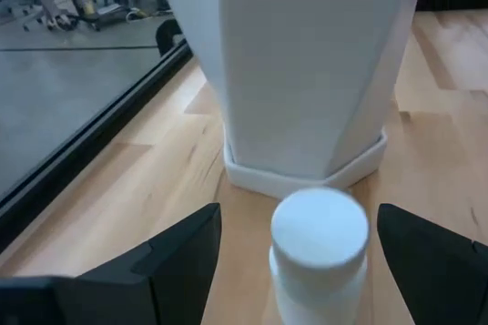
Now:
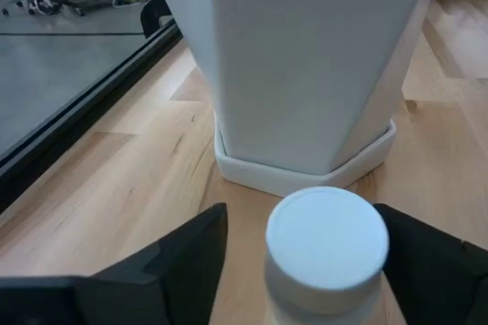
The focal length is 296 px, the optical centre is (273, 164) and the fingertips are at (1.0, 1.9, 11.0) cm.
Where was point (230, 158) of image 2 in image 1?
[238, 166]
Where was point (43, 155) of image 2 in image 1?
[72, 164]
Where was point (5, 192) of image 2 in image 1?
[39, 199]
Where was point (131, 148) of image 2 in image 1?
[149, 158]
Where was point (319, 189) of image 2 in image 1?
[313, 190]
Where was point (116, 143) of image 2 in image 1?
[135, 153]
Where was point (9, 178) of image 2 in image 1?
[43, 186]
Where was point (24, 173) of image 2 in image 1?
[55, 181]
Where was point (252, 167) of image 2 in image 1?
[257, 173]
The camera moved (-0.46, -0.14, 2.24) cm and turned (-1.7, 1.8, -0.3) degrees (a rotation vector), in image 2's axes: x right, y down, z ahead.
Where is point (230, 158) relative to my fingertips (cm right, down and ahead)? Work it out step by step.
Match in image 1: (238, 166)
Lens distortion: small
With the camera's turn undone = (238, 166) rotated by (1.7, -1.8, 0.3) degrees = (229, 157)
Shift in x = 229 - 230 = -1 px, too small to triangulate
Depth by eye ≈ 17.7 cm
Right of the camera = (x - centre x) · depth / focal length = (230 - 273) · 17.7 / 296 = -2.6 cm
Down from the camera = (y - centre y) · depth / focal length = (158 - 164) · 17.7 / 296 = -0.4 cm
From the fingertips = (right, down, depth) - fingertips = (-2.6, -0.4, 17.7) - (1.0, 1.9, 11.0) = (-3.6, -2.3, 6.7) cm
Between the fingers? no
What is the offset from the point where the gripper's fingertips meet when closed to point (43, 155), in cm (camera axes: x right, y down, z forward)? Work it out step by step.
Match in image 1: (72, 164)
Lens distortion: small
With the camera's turn undone = (72, 164) rotated by (1.7, -1.8, 0.3) degrees = (58, 154)
Shift in x = 58 - 43 = 15 px
Pixels from centre = 58 - 273 = -215 px
Depth = (focal length · move right - pixels from centre · move ahead) / shift = (296 · (-0.46) - (-215) · 2.24) / 15 = (-136.16 - (-481.6)) / 15 = 345.44 / 15 = 23.0 cm
Right of the camera ≈ -18.2 cm
Down from the camera ≈ -0.8 cm
From the fingertips = (right, down, depth) - fingertips = (-18.2, -0.8, 23.0) - (1.0, 1.9, 11.0) = (-19.2, -2.7, 12.0) cm
Between the fingers? no
